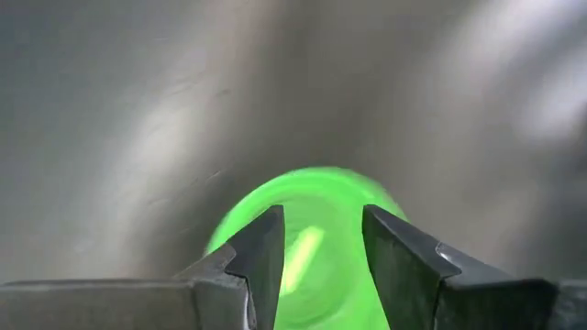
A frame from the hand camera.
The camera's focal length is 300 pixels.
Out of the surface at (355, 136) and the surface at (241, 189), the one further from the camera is the surface at (355, 136).
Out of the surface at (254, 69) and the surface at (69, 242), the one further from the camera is the surface at (254, 69).
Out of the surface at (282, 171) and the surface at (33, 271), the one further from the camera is the surface at (282, 171).
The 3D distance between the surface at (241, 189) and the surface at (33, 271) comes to 0.117 m.
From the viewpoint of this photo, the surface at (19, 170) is 0.158 m away.
